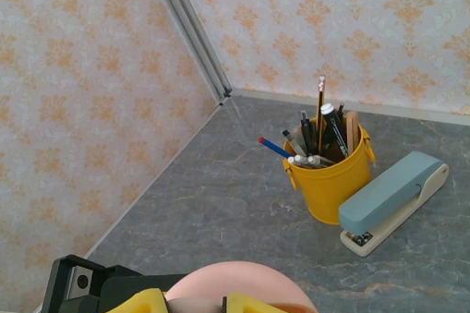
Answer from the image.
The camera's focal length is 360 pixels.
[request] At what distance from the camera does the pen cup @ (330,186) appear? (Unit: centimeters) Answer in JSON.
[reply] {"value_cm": 42.8}
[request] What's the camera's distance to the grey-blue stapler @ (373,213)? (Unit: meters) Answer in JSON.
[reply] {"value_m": 0.407}
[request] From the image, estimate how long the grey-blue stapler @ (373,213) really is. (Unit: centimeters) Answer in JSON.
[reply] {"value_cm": 14.6}
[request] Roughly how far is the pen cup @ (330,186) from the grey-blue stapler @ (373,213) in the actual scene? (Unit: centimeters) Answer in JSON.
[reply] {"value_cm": 5.6}
